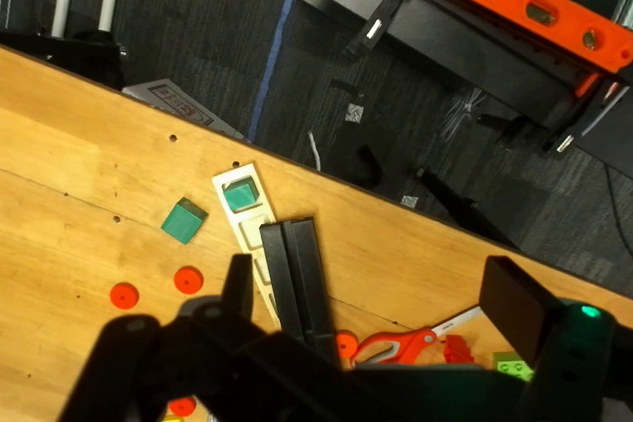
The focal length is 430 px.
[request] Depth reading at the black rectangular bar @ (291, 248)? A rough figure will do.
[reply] Approx. 20 inches
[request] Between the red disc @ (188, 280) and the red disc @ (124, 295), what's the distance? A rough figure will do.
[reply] Approx. 4 inches
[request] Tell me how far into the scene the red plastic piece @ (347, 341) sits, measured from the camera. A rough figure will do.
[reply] Approx. 22 inches
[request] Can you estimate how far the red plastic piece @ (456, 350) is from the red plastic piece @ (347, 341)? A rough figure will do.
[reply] Approx. 5 inches
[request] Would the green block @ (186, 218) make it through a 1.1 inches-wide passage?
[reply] No
